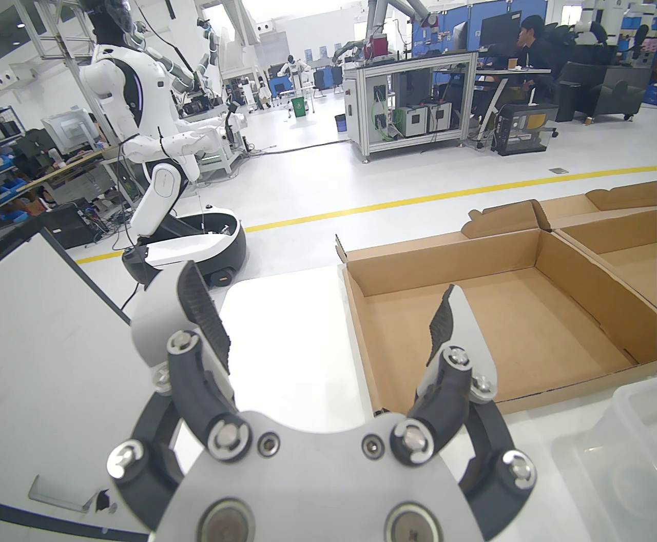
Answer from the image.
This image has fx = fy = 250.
Input: I'm trying to figure out if the spot at pixel (155,429) or the spot at pixel (514,419) is closer to the camera. Which?
Output: the spot at pixel (155,429)
Input: Depth of the spot at pixel (563,467) from the viewer? Answer in cm.
Output: around 19.8 centimeters
Input: I need the actual distance from the spot at pixel (543,260) to the spot at pixel (417,170), not the on-screen one. Answer in cm.
Output: around 236.2 centimeters
Input: Not the pixel distance, the real one: how far is the spot at pixel (155,429) from the spot at pixel (221,174)? Answer in cm.
Output: around 381.2 centimeters
Input: Is the spot at pixel (417,170) at a shallower depth than the spot at pixel (221,174)? Reply YES or NO.
Output: YES
